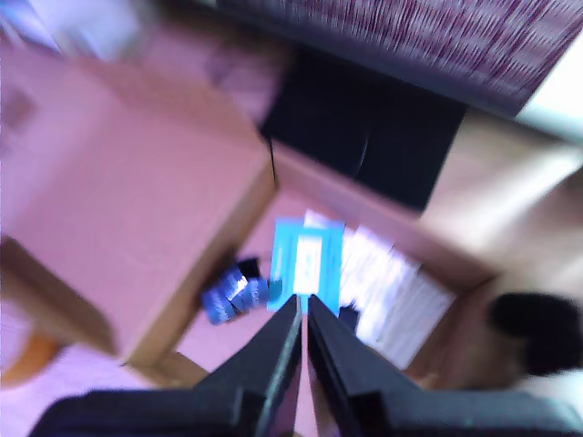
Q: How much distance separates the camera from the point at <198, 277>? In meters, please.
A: 0.340
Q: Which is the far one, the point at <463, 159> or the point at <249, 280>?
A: point at <463, 159>
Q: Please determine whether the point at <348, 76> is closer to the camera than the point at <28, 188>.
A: no
